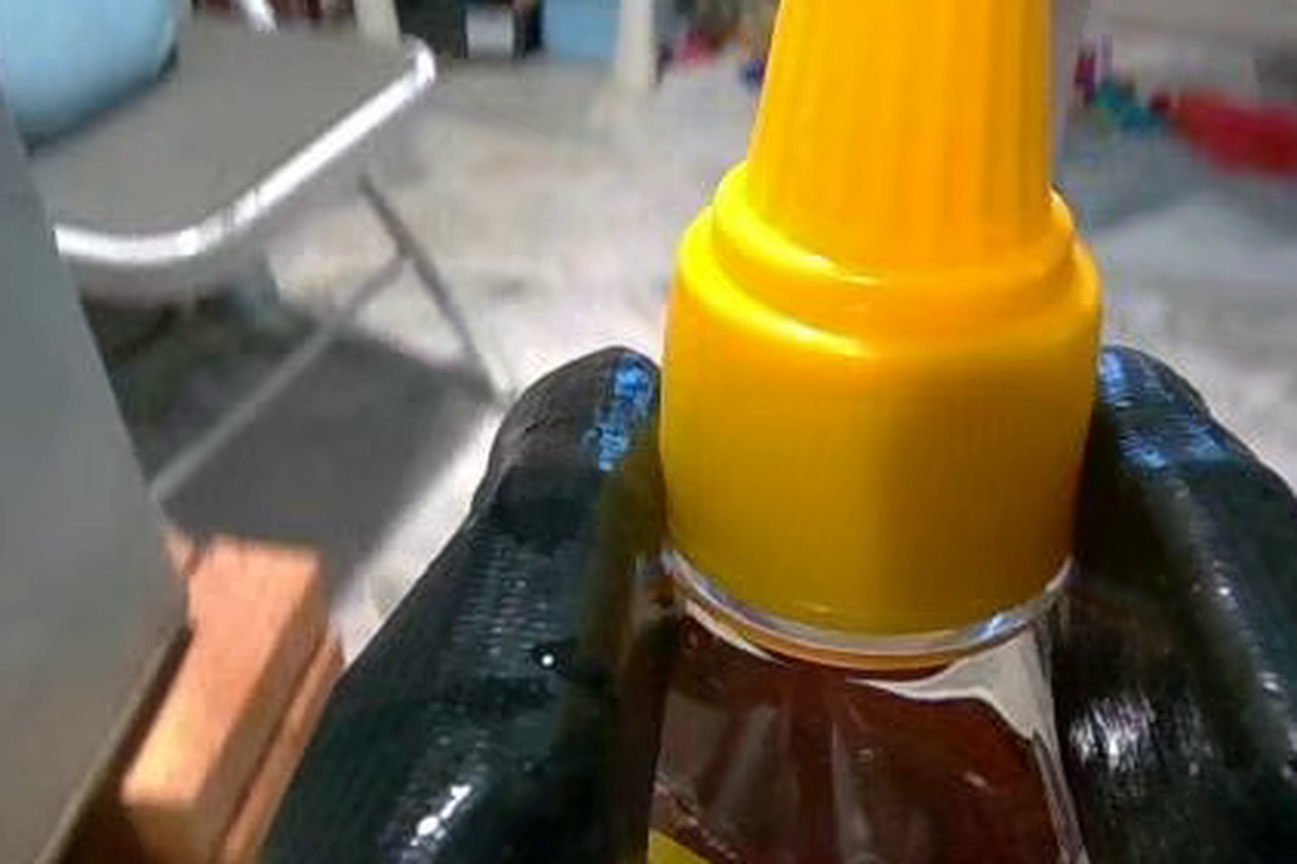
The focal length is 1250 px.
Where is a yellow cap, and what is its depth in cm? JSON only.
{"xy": [886, 293], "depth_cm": 6.6}
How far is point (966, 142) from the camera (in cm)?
6.5
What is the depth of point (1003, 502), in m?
0.072
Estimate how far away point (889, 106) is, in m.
0.065
